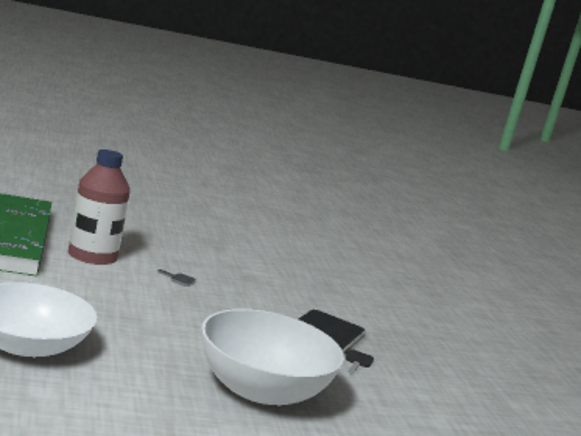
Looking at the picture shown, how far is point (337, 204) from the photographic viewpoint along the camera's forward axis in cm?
161.1

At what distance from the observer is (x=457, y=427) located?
91.8 centimetres

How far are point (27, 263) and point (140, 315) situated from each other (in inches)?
5.72

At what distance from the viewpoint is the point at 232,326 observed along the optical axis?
93.1 centimetres

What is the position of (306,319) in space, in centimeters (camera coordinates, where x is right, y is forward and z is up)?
(1.8, 106.6, -11.7)

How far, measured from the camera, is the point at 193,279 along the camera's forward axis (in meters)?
1.116

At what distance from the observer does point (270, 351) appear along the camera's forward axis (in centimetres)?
94.1

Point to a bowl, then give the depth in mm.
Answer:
(270,352), 941 mm

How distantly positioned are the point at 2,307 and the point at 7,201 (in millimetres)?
312

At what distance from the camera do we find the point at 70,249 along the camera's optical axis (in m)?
1.104

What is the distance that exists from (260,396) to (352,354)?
204 millimetres

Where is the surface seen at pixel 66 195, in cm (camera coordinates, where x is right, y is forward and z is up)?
(-32.2, 131.9, 3.2)

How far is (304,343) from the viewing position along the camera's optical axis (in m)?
0.938

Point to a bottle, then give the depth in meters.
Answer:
[100,210], 1.077 meters

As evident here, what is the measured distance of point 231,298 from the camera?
1097mm
